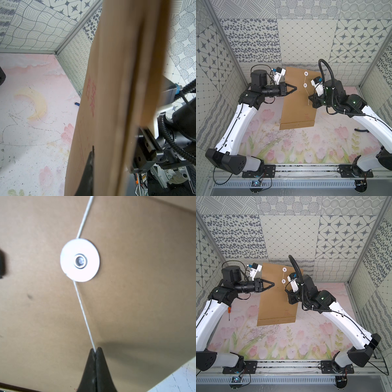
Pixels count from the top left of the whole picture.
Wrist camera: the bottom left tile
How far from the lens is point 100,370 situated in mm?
70

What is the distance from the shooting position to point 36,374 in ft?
0.46

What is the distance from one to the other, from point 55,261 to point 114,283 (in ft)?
0.13

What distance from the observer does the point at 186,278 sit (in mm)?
72

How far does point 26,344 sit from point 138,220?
13.6 centimetres

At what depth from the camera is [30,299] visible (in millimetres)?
83

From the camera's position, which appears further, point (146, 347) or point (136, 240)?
point (146, 347)

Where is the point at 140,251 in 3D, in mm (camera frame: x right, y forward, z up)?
(25, 65, 23)

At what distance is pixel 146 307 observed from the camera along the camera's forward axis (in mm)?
82

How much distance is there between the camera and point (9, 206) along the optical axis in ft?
0.19

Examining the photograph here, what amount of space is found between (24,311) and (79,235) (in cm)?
7.2

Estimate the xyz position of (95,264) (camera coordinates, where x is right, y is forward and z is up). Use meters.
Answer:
(-0.002, 0.068, 0.017)

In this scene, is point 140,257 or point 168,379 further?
point 168,379

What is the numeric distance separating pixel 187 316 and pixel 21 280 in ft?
0.41

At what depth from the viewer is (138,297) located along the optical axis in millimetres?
79

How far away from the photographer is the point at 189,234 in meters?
0.06

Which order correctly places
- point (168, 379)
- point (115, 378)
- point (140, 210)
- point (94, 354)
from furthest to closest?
point (168, 379) > point (115, 378) > point (94, 354) > point (140, 210)
